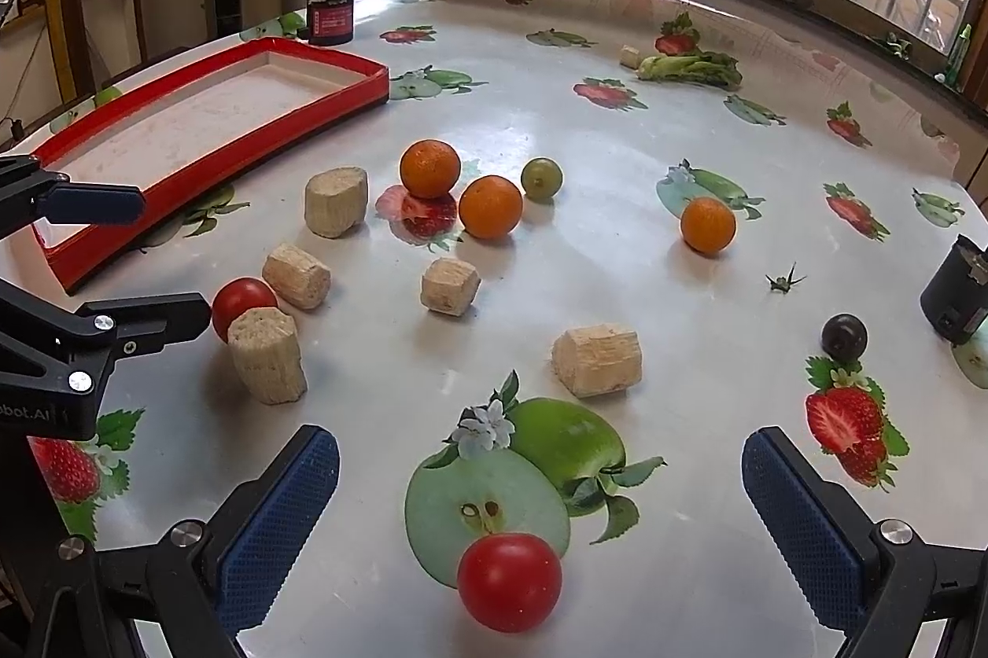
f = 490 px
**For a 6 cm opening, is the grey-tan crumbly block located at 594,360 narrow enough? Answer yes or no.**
yes

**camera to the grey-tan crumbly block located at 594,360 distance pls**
~18.5 cm

